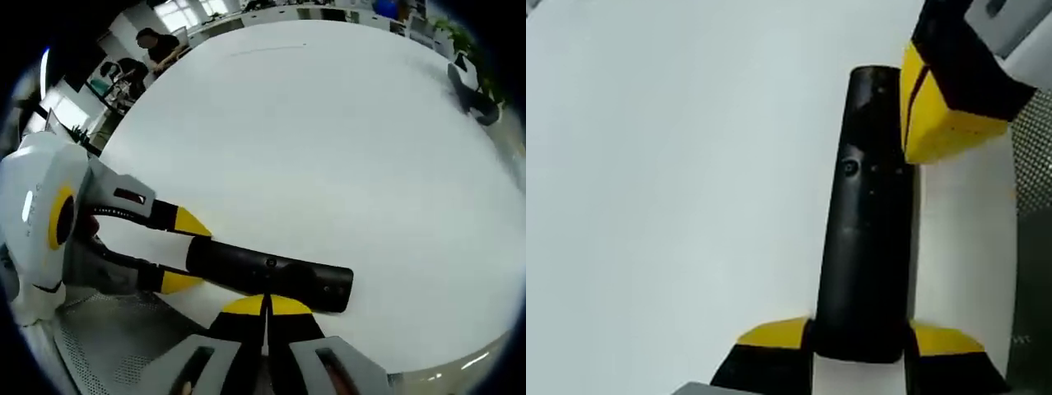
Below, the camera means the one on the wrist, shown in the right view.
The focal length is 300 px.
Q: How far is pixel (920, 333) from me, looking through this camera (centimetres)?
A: 9.1
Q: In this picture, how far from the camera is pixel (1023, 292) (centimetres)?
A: 11.7
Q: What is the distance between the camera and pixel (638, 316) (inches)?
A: 6.1
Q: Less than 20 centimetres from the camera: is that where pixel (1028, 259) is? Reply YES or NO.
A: YES.
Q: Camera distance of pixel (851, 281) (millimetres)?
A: 130
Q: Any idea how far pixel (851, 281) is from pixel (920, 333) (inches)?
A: 1.7
